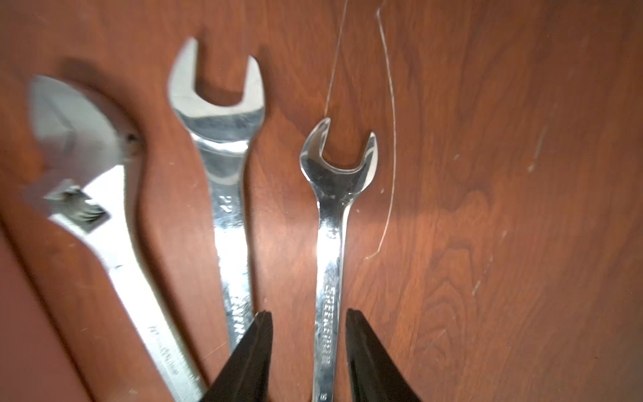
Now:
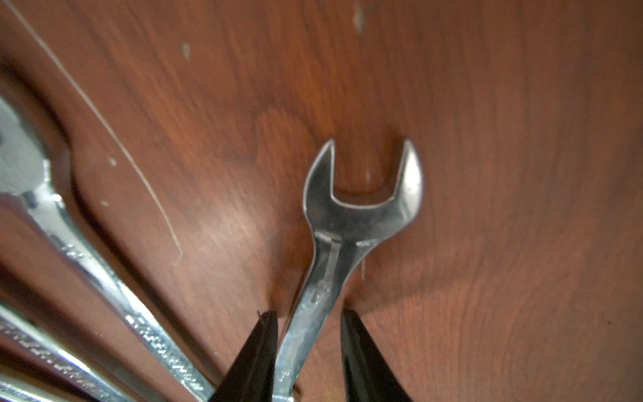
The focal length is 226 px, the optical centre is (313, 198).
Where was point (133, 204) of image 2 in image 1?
[373, 215]
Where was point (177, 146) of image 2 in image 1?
[421, 193]
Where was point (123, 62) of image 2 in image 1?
[425, 152]
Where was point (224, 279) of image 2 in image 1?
[390, 275]
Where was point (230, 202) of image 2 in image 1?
[427, 228]
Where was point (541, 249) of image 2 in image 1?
[569, 297]
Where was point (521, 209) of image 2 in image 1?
[566, 271]
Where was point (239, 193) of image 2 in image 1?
[435, 225]
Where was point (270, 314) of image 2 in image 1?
on the gripper
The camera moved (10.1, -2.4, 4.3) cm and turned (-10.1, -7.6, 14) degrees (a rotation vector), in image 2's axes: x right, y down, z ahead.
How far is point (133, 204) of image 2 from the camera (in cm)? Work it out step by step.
Same point in image 1: (373, 215)
Lens distortion: small
With the camera's turn undone = (373, 215) rotated by (10.1, 7.6, -14) degrees = (404, 156)
Shift in x = 404 - 133 = 271 px
Pixels from centre = 404 - 313 = 91 px
Depth = (focal length * move right - pixels from centre * move ahead) / shift = (226 * 10.1 - 91 * 4.3) / 271 = (2282.6 - 391.3) / 271 = 1891.3 / 271 = 7.0 cm
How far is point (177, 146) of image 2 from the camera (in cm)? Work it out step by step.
Same point in image 1: (421, 193)
Lens distortion: small
With the camera's turn undone = (421, 193) rotated by (10.1, 7.6, -14) degrees = (454, 118)
Shift in x = 454 - 177 = 277 px
Pixels from centre = 454 - 313 = 141 px
Depth = (focal length * move right - pixels from centre * move ahead) / shift = (226 * 10.1 - 141 * 4.3) / 277 = (2282.6 - 606.3) / 277 = 1676.3 / 277 = 6.1 cm
